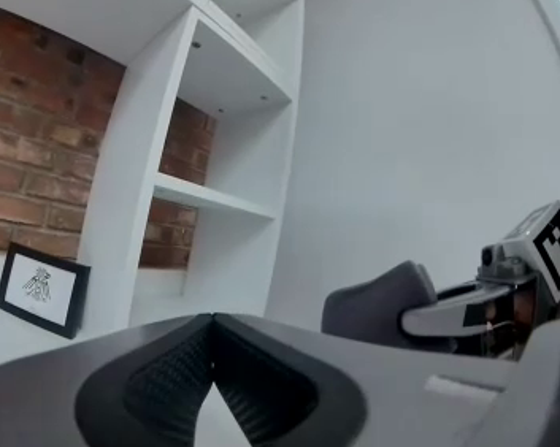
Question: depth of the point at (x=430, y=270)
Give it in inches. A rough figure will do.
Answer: 24

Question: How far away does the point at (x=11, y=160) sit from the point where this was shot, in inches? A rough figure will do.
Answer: 10

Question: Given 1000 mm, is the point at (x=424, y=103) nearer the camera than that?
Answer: Yes.

